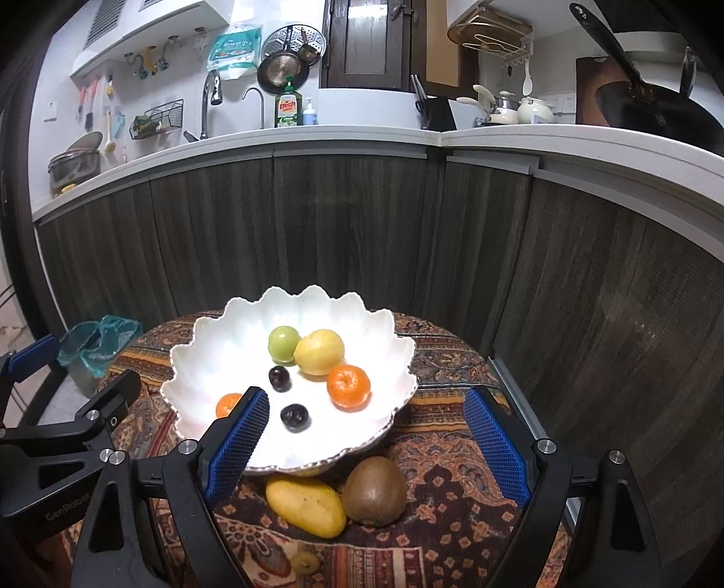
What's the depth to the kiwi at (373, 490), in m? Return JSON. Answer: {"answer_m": 0.181}
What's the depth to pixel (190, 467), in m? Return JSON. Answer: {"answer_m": 0.059}
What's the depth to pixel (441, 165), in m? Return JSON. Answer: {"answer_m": 0.655}
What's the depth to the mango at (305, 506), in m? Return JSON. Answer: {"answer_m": 0.180}
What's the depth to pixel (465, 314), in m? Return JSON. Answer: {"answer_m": 0.588}
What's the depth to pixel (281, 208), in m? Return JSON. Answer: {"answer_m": 0.686}
